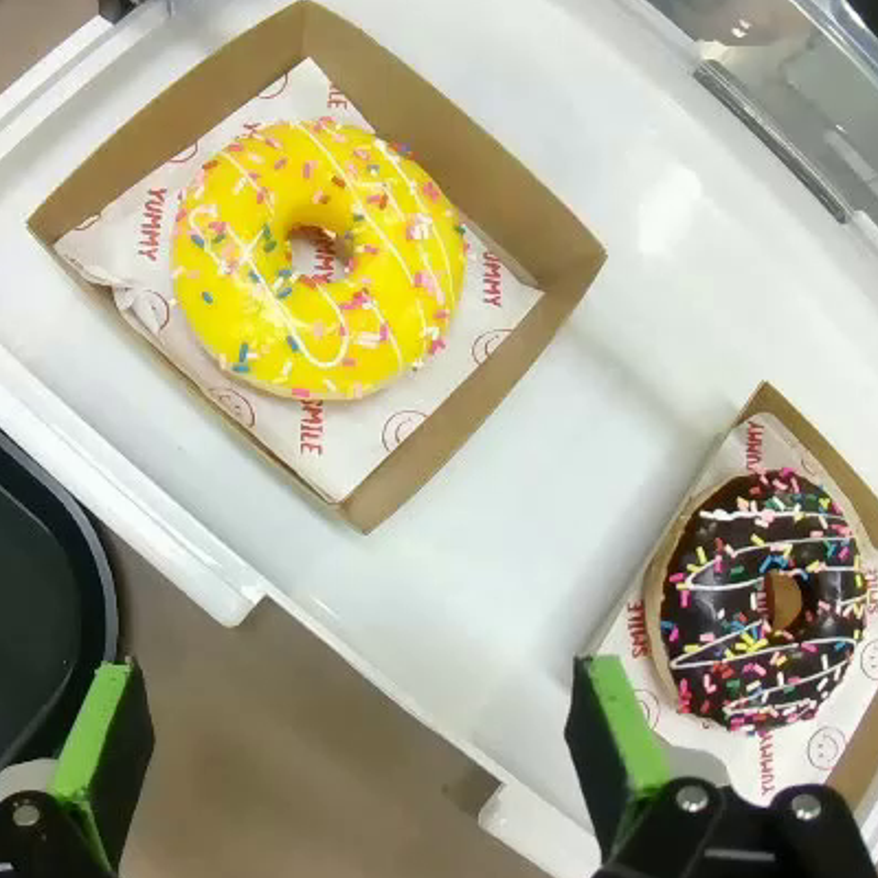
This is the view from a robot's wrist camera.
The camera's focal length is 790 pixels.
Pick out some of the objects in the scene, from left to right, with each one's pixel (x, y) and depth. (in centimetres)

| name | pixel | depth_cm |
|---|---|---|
| yellow donut | [282, 332] | 22.9 |
| brown cardboard box | [532, 229] | 25.9 |
| chocolate donut | [762, 595] | 23.3 |

